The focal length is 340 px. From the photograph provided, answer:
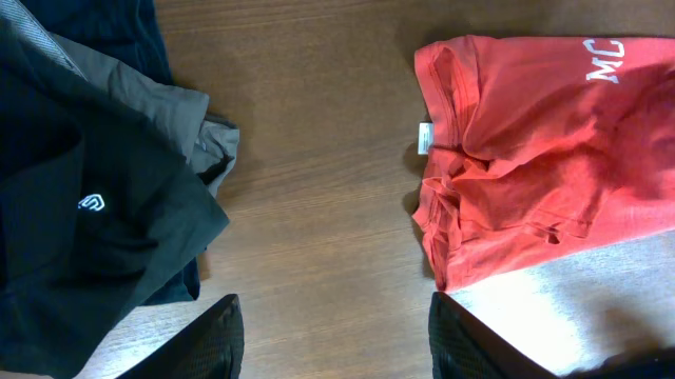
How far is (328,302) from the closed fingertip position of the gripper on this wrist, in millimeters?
316

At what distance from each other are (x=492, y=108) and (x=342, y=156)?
6.34 inches

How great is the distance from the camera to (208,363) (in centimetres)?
7.1

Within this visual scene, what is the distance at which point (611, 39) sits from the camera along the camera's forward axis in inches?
13.69

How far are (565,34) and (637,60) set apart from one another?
0.08 metres

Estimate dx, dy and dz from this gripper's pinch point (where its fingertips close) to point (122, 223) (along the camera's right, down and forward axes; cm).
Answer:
(-16.5, -0.8, 16.7)

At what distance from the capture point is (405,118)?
0.36m

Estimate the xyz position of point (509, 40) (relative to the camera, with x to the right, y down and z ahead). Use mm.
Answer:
(172, -150, 341)

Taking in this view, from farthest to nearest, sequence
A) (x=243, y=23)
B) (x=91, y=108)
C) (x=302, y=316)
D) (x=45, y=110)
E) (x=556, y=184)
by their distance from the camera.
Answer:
(x=302, y=316), (x=556, y=184), (x=243, y=23), (x=91, y=108), (x=45, y=110)

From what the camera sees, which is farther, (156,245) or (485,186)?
(485,186)

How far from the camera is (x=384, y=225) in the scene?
15.08 inches

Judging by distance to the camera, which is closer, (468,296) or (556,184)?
(556,184)

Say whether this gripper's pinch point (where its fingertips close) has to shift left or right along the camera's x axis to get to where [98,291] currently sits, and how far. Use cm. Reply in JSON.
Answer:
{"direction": "left", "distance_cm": 17.2}

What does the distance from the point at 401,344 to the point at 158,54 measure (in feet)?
1.35

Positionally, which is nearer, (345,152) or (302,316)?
(345,152)

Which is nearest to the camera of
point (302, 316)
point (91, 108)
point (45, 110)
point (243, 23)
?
point (45, 110)

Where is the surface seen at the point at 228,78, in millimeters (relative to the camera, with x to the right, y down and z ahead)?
(-109, -110, 336)

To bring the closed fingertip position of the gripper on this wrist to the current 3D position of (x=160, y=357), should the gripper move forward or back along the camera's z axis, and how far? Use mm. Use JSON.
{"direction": "back", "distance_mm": 34}

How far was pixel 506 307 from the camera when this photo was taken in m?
0.42

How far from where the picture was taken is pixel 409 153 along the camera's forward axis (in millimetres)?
369

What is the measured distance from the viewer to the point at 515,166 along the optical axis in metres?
0.35

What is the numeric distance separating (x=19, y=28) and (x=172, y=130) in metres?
0.13

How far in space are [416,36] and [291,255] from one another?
0.27 metres

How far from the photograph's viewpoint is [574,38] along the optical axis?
347mm

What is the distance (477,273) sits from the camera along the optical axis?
15.41 inches

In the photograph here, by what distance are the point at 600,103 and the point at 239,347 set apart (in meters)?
0.43

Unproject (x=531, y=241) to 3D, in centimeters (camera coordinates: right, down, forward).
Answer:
(22.2, 6.0, 39.2)
